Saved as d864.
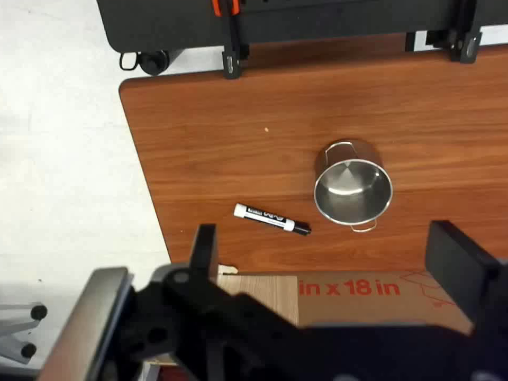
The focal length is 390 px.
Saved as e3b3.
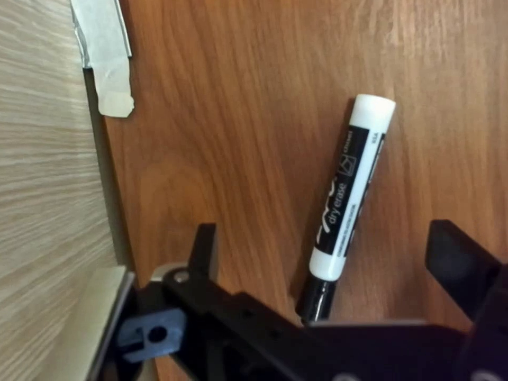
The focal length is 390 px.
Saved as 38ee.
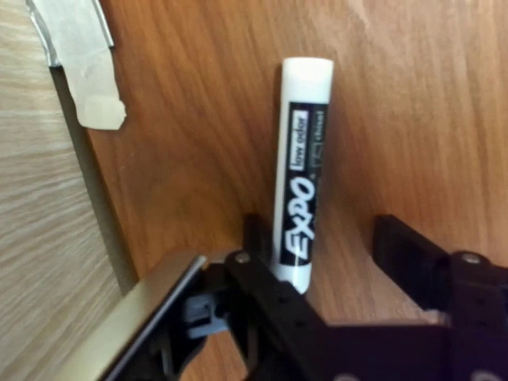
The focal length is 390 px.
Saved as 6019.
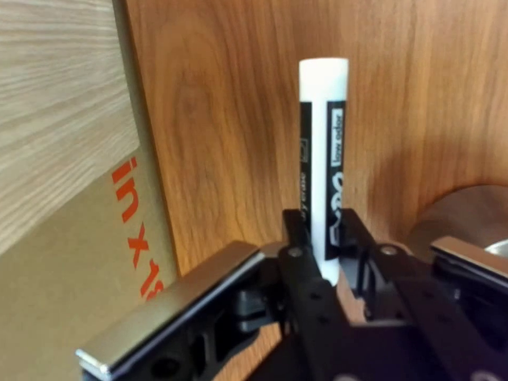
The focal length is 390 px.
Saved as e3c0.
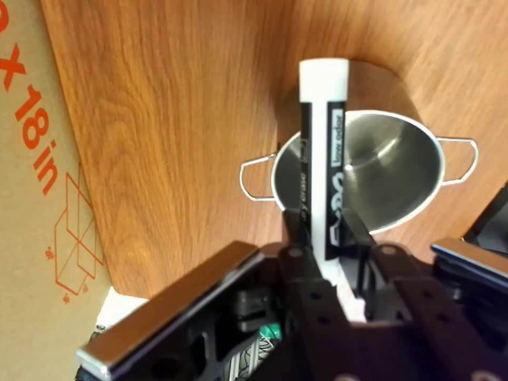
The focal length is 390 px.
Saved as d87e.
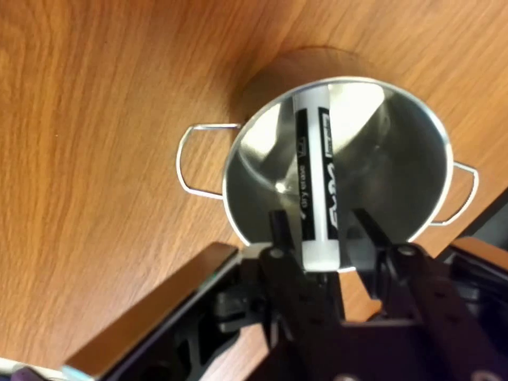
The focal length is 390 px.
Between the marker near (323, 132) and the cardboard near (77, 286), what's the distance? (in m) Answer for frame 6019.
Estimated: 0.133 meters.
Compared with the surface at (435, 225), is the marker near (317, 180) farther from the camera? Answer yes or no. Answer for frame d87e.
no
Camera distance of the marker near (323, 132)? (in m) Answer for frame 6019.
About 0.148 meters.
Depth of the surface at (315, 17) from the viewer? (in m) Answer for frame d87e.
It's 0.195 meters away.
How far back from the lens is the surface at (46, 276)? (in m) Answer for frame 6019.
Roughly 0.163 meters from the viewpoint.
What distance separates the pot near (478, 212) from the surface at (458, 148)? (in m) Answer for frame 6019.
Around 0.043 meters, point to point.
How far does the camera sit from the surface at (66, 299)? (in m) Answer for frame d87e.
Maybe 0.299 meters.
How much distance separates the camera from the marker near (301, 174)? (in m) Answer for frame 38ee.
Its depth is about 0.149 meters.
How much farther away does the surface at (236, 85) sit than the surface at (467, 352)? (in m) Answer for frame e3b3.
It's 0.135 meters deeper.
